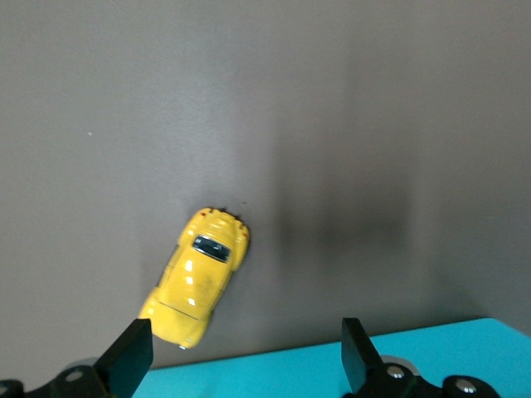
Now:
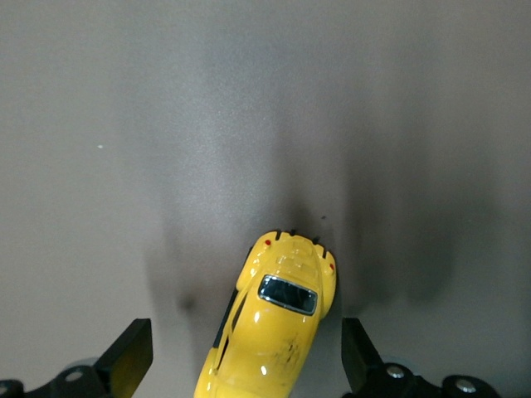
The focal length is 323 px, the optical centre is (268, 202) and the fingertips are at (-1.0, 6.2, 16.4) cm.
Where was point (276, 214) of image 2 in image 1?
[212, 196]
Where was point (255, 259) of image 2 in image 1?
[192, 224]
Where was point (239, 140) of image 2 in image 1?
[192, 143]
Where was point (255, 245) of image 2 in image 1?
[194, 215]
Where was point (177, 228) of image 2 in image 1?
[141, 199]
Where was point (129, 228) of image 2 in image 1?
[105, 195]
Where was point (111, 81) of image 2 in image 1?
[104, 88]
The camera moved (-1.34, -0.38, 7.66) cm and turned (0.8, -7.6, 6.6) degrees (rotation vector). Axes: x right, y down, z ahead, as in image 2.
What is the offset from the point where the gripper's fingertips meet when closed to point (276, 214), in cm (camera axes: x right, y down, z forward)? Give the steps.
In image 1: (212, 196)
Lens distortion: small
Without the rotation = (212, 196) rotated by (-0.8, 7.6, -6.6) degrees = (255, 204)
Shift in x = 255 - 276 = -21 px
Pixels from centre = 255 - 268 = -13 px
Depth = (focal length * move right - pixels from centre * move ahead) / shift = (323 * (-1.34) - (-13) * 7.66) / (-21) = (-432.82 - (-99.58)) / (-21) = -333.24 / (-21) = 15.9 cm
Right of the camera = (x - centre x) * depth / focal length = (276 - 268) * 15.9 / 323 = 0.4 cm
Down from the camera = (y - centre y) * depth / focal length = (214 - 202) * 15.9 / 323 = 0.6 cm
Offset = (right, down, depth) - fingertips = (0.4, 0.6, 15.9) - (-1.0, 6.2, 16.4) = (1.4, -5.6, -0.5) cm
Between the fingers? no
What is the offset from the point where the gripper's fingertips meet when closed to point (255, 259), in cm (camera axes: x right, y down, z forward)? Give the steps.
In image 1: (192, 224)
Lens distortion: small
Without the rotation = (192, 224) rotated by (-0.8, 7.6, -6.6) degrees = (239, 234)
Shift in y = 234 - 259 = -25 px
Pixels from centre = 234 - 202 = 32 px
Depth = (focal length * move down - pixels from centre * move ahead) / shift = (323 * (-0.38) - 32 * 7.66) / (-25) = (-122.74 - 245.12) / (-25) = -367.86 / (-25) = 14.7 cm
Right of the camera = (x - centre x) * depth / focal length = (255 - 268) * 14.7 / 323 = -0.6 cm
Down from the camera = (y - centre y) * depth / focal length = (259 - 202) * 14.7 / 323 = 2.6 cm
Offset = (right, down, depth) - fingertips = (-0.6, 2.6, 14.7) - (-1.0, 6.2, 16.4) = (0.4, -3.6, -1.7) cm
Between the fingers? no
